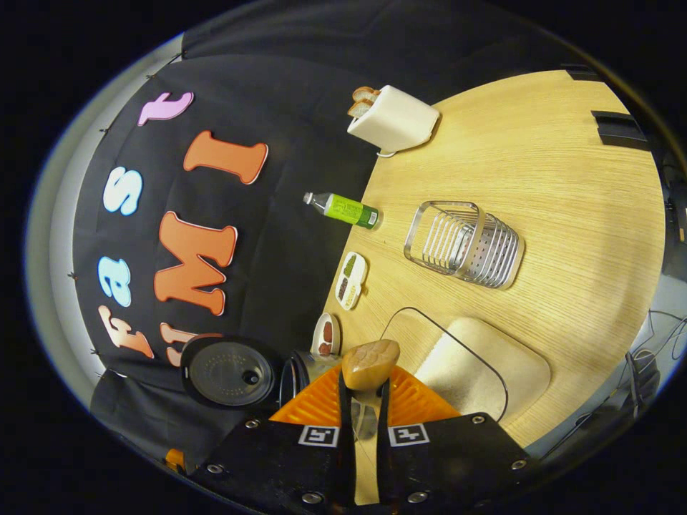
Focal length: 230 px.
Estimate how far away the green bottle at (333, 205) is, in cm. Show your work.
Physical size ≈ 19.7 cm
Opposite edges: (304, 196), (378, 221)
Apparent size = √((378 − 304)² + (221 − 196)²) = 78 px
Depth = focal length × physical size ÷ apparent size = 230 × 19.7 ÷ 78 = 58.1 cm
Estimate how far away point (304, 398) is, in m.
0.093
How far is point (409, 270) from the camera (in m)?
0.415
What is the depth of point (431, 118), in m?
0.390
